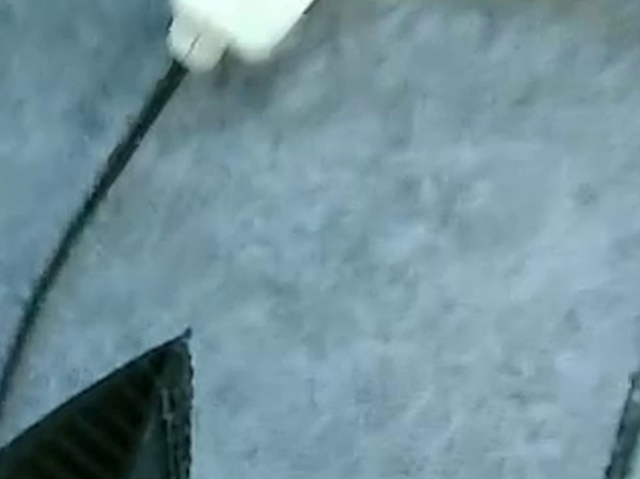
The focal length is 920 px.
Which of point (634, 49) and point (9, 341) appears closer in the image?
point (634, 49)

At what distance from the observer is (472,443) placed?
19.9 cm

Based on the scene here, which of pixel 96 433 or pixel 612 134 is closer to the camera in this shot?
pixel 96 433

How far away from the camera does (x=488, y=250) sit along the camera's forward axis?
0.603 feet

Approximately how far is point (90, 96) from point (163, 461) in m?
0.083

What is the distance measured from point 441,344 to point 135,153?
7.3 cm

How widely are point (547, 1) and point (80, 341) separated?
0.115m

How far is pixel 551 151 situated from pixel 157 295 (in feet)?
0.271

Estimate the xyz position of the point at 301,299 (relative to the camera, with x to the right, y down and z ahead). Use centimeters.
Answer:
(-0.4, 1.2, 18.9)

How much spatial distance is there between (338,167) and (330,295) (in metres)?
0.027

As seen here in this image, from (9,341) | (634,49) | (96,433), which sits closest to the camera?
(96,433)

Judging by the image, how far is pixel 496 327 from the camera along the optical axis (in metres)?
0.189

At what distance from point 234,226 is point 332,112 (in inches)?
1.18

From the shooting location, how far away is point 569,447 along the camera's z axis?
0.650 feet

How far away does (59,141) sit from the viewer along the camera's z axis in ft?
0.586

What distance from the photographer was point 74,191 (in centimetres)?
18.2

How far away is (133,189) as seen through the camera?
18.1 centimetres

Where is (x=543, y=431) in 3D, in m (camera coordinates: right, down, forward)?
(0.046, 0.040, 0.197)

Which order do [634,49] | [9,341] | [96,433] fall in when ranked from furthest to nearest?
[9,341]
[634,49]
[96,433]

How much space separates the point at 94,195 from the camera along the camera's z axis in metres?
0.182

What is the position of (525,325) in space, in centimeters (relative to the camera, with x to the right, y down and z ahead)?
(4.1, 1.7, 18.9)

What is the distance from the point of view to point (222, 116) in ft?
0.576
